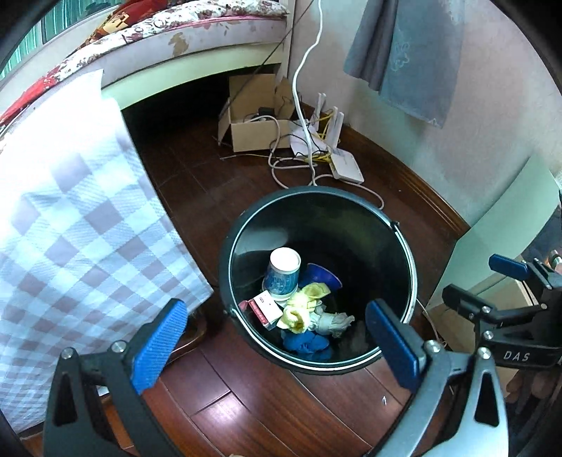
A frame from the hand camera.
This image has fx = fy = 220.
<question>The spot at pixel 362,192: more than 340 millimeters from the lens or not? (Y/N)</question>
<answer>Y</answer>
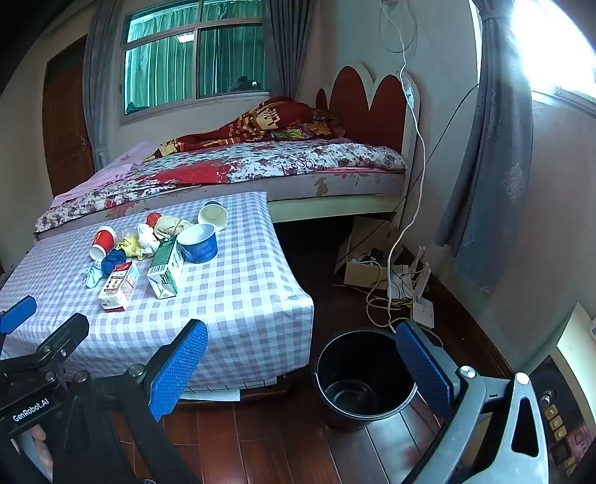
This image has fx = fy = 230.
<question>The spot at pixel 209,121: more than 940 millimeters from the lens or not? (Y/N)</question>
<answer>Y</answer>
